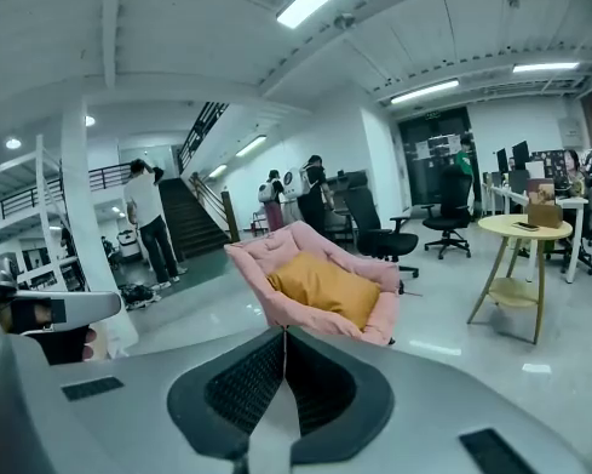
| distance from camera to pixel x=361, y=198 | 1.9 m |
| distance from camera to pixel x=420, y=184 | 4.2 m |
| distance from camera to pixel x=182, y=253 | 3.5 m |
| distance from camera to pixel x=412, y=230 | 3.2 m |
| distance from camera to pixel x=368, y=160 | 2.8 m |
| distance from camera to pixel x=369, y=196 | 2.0 m |
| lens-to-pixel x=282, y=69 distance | 1.9 m |
